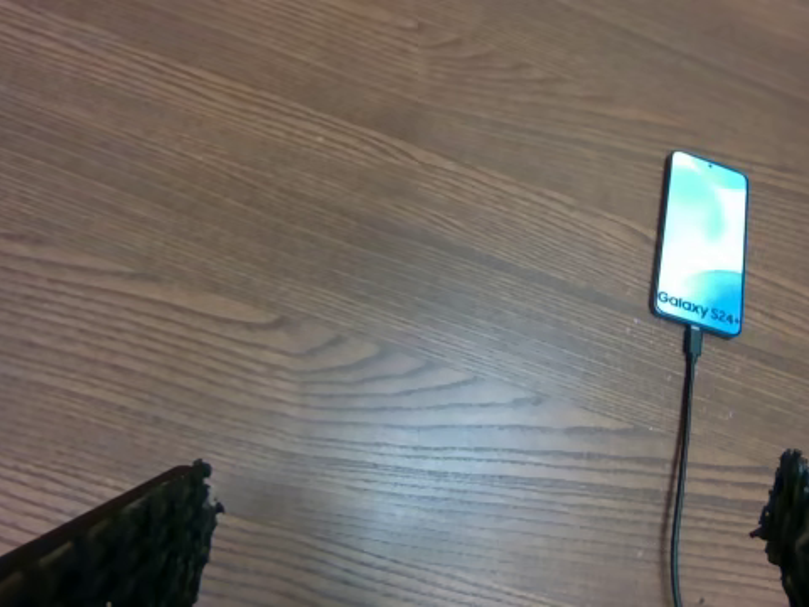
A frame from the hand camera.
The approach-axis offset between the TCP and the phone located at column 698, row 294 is 31.7 centimetres.
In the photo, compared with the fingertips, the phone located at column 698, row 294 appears higher.
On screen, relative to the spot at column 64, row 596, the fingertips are higher.
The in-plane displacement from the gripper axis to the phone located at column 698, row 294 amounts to 17.6 centimetres right and 10.9 centimetres down.
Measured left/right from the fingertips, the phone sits 17.6 centimetres right.
